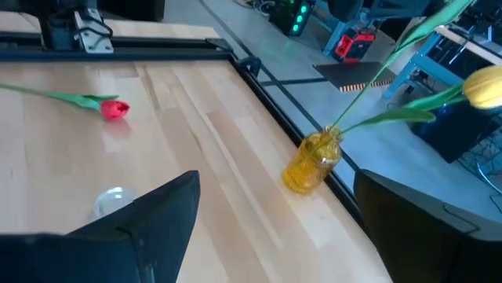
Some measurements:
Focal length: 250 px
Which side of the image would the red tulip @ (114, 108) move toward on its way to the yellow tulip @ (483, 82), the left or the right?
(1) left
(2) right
2
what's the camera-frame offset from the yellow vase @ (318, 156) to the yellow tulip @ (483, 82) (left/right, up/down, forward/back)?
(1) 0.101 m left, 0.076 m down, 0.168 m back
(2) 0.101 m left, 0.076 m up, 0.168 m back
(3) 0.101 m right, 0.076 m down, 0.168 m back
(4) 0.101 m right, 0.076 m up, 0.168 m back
4
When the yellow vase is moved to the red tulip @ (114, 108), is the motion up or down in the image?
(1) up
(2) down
1
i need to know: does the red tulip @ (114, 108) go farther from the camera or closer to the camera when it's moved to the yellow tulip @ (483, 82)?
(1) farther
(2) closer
2
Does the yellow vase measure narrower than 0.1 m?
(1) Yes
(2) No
1
